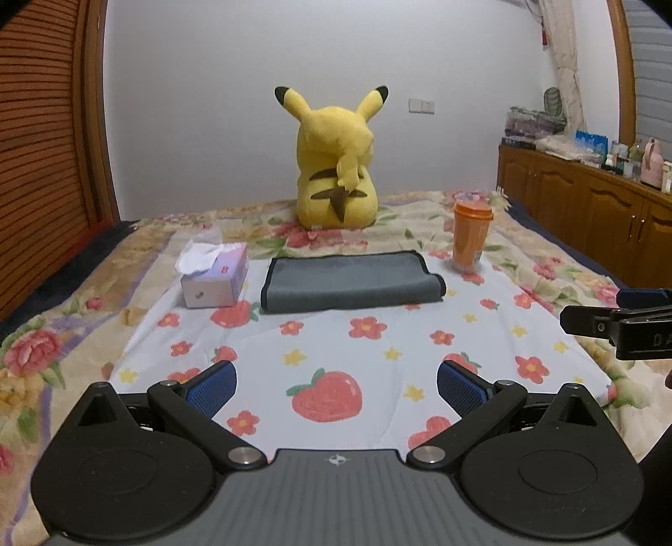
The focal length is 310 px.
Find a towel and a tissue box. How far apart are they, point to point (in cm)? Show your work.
Towel: pixel (349, 281), depth ≈ 54.7 cm
Tissue box: pixel (214, 275), depth ≈ 47.6 cm
Difference across the image ≈ 21.8 cm
Depth difference = 54.7 - 47.6 = 7.1 cm
Total distance = sqrt(difference across the image^2 + depth difference^2) = sqrt(21.8^2 + 7.1^2) = 22.9 cm
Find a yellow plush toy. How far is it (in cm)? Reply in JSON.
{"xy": [336, 168], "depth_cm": 81.1}
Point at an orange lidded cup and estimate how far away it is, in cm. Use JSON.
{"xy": [471, 236], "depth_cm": 56.5}
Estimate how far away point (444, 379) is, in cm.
13.0
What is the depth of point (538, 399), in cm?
8.4
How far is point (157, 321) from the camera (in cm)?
45.1
